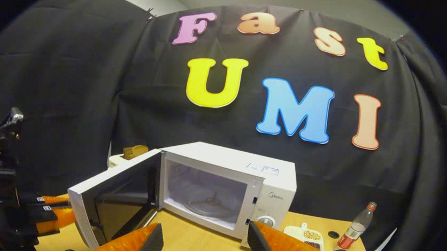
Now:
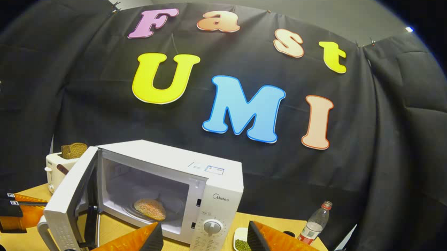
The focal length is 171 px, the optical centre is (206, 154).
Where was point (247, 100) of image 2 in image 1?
[298, 101]
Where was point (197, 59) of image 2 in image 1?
[245, 62]
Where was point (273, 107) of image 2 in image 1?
[323, 107]
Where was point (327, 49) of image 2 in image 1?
[366, 46]
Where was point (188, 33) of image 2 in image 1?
[231, 37]
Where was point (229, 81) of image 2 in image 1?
[279, 83]
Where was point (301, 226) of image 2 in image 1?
[346, 226]
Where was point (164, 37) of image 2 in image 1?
[208, 41]
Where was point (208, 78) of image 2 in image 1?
[259, 81]
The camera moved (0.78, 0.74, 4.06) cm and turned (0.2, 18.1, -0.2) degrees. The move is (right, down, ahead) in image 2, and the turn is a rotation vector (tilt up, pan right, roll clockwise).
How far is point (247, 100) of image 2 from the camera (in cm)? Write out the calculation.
In image 1: (298, 101)
Lens distortion: too large to triangulate
Depth ≈ 72.5 cm
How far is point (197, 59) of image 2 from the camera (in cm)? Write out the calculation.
In image 1: (245, 62)
Lens distortion: too large to triangulate
Depth ≈ 72.2 cm
